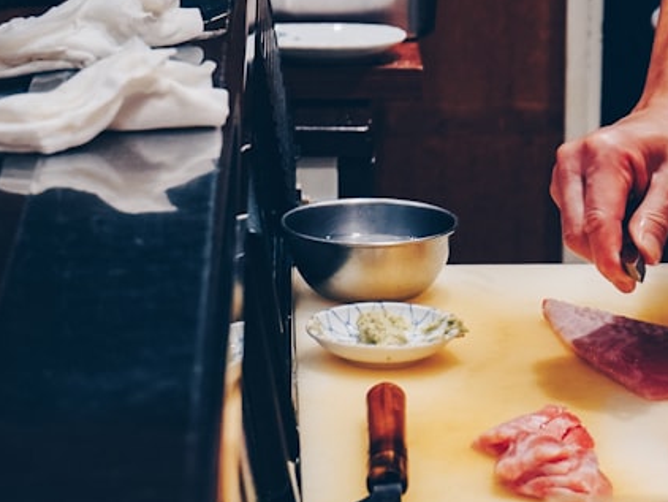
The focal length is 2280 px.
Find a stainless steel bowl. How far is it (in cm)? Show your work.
Location: (369, 246)
Opposite edges: (285, 241), (448, 247)
Apparent size = √((448 − 285)² + (247 − 241)²) = 163 px
Actual size ≈ 13.5 cm
Depth = focal length × actual size ÷ apparent size = 2280 × 13.5 ÷ 163 = 188.8 cm
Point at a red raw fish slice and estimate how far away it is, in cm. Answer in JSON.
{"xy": [654, 353], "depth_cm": 179.3}
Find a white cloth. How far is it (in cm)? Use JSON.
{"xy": [97, 103], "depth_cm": 151.7}
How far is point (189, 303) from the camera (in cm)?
126.9
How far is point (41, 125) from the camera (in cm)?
148.6
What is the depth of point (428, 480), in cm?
161.9
